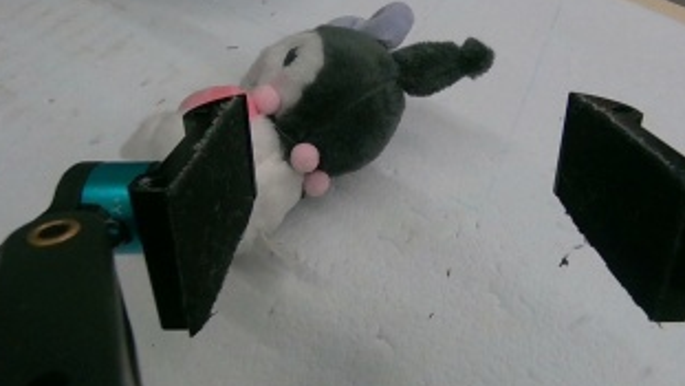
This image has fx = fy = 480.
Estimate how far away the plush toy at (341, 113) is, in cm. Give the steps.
Real size ≈ 5.3 cm
Edge pixels: (286, 38), (374, 157)
Size in pixels = √((374 − 286)² + (157 − 38)²) = 148 px
Distance from the camera = focal length × real size ÷ size in pixels = 480 × 5.3 ÷ 148 = 17.2 cm
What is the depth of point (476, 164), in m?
0.224
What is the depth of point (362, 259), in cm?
18.2
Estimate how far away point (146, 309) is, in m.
0.156
